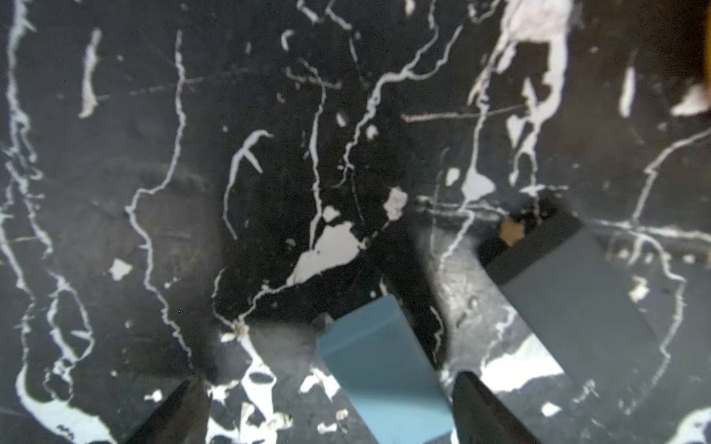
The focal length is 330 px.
> Can you see whether point 227,38 or point 232,427 is farther from the camera?
Point 232,427
> Estimate the camera's range to point 154,142. [m]
Roughly 0.07 m
> Point 505,76 or point 263,350: which one is nearer the camera?
Point 505,76
> Tell me how far it is between point 505,76 and point 263,350. [m]
Roughly 0.09 m
> I want to know how far point 363,187 is from the camera. [m]
Roughly 0.08 m
